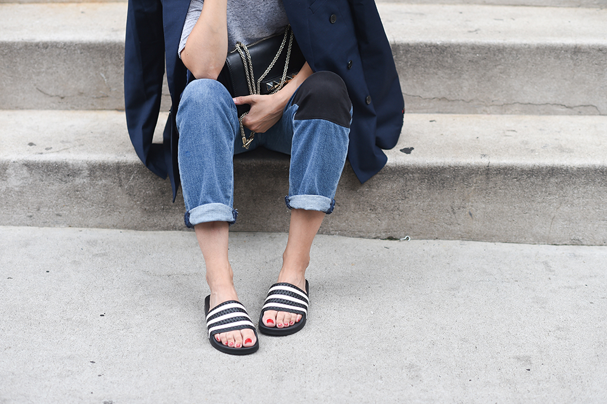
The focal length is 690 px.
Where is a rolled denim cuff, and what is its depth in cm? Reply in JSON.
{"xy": [210, 214], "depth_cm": 150.6}
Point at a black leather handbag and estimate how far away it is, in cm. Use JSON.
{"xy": [261, 69], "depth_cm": 164.1}
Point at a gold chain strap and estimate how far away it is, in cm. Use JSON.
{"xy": [258, 85], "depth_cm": 165.3}
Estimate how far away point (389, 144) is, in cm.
186.5
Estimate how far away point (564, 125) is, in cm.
203.1
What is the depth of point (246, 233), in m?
1.914
